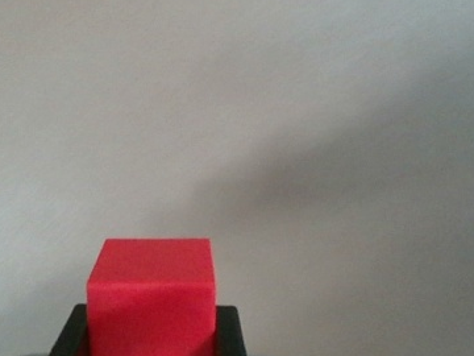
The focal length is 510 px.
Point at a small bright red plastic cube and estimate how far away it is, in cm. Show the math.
Pixel: (152, 318)
Edge pixels: (87, 317), (216, 317)
Span in pixels = 216 - 87 = 129 px
True span ≈ 3.5 cm
Distance = focal length * true span / span in pixels = 510 * 3.5 / 129 = 13.8 cm
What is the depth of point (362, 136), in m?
0.281
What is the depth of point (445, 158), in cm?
28.0
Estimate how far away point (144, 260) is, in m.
0.150
